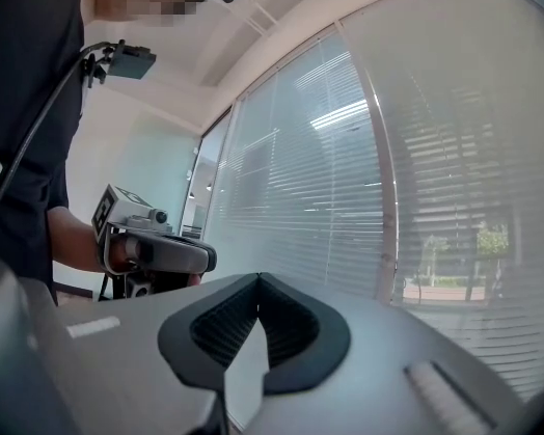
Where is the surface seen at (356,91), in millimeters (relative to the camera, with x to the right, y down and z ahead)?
(296, -414, 400)

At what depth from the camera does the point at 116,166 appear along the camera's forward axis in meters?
1.187

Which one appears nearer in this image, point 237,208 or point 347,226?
point 347,226

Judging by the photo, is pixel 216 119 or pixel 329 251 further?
pixel 216 119

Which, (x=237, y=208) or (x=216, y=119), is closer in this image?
(x=237, y=208)

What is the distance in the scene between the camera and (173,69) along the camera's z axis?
1435 millimetres

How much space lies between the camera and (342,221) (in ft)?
1.395

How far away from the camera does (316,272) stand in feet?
1.533

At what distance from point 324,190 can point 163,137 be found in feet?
6.572

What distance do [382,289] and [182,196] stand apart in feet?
6.359

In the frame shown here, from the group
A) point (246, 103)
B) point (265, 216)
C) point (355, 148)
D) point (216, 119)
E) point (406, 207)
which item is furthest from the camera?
point (216, 119)

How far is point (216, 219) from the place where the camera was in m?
0.973

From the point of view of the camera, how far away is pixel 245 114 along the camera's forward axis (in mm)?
996

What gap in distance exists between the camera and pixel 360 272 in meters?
0.354

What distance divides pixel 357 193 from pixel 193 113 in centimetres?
231.5

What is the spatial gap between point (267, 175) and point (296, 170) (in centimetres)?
16.9

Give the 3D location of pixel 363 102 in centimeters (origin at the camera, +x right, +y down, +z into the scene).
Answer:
(29.8, -35.4, 38.2)

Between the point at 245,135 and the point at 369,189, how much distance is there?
84.2 centimetres

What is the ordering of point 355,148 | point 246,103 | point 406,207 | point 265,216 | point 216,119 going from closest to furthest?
point 406,207 → point 355,148 → point 265,216 → point 246,103 → point 216,119

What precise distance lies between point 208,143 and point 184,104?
0.733 meters

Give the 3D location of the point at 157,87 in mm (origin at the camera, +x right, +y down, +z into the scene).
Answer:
(-1550, -1739, 1380)

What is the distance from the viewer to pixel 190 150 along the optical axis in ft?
5.653

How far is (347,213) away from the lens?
0.413 m
